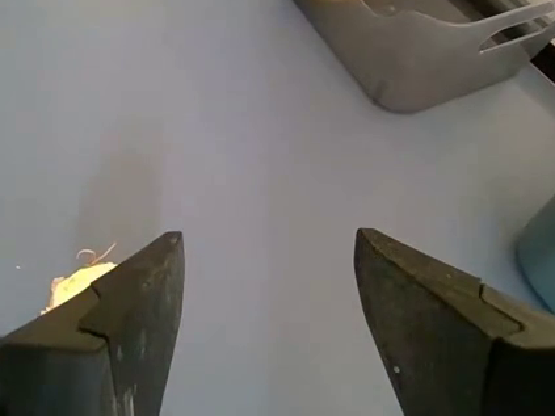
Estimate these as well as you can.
In the wrist view, how should the gripper be shifted to sit in line with the grey basket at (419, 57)? Answer in a sentence. -> Correction is 9.9 cm right and 3.7 cm up.
If we only count the gripper's forward direction, how far is the grey basket from the fingertips? Tell me briefly. -> About 15.4 cm, forward only.
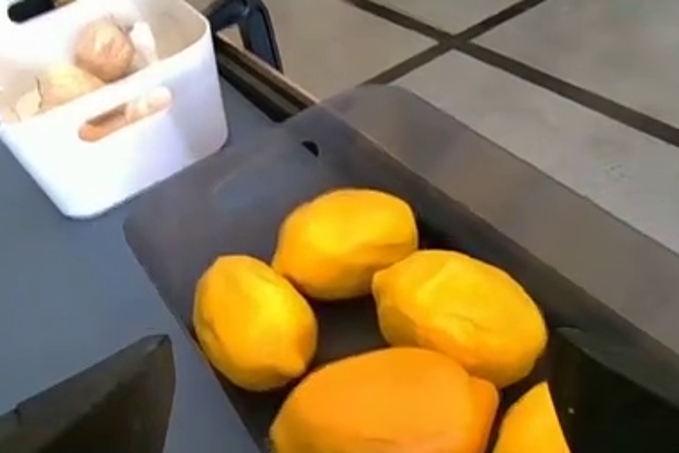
If we only count the gripper's forward direction, how far is the near-corner lemon at (255, 324) from the fingertips? Tell me briefly. -> About 11.7 cm, forward only.
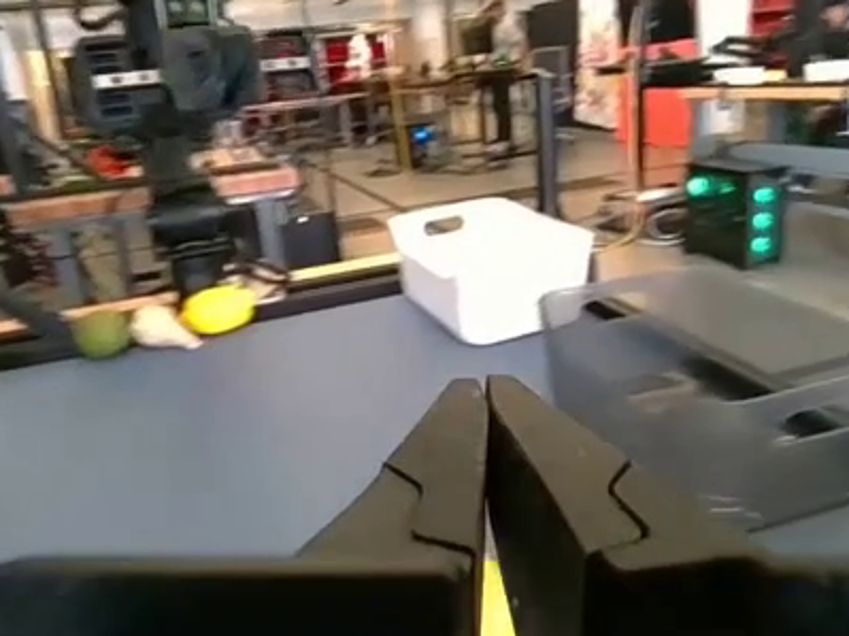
If we only count the gripper's forward direction, how far is the grey basket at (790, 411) from the fingertips? Tell me briefly. -> About 19.8 cm, forward only.
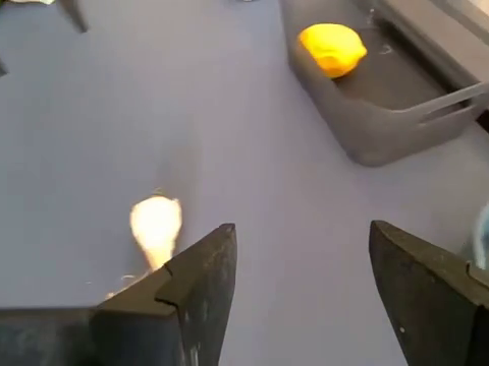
If we only count the gripper's forward direction, how far is the yellow lemon at (332, 44) from the fingertips? Tell me briefly. -> About 24.9 cm, forward only.
